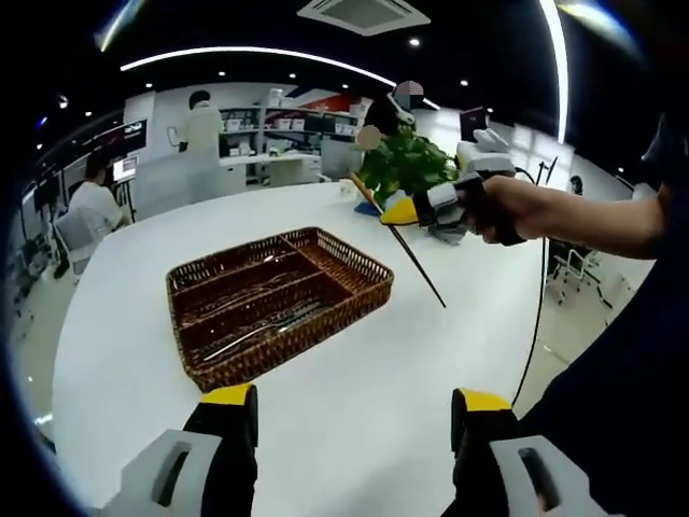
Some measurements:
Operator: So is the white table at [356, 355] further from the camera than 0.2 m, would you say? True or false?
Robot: true
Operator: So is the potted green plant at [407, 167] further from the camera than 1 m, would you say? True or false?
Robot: false
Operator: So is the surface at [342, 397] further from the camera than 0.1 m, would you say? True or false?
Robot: true
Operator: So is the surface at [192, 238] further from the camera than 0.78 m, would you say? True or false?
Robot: false
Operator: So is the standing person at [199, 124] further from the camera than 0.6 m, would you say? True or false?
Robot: true
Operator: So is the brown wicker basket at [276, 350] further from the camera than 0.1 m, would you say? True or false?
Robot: true
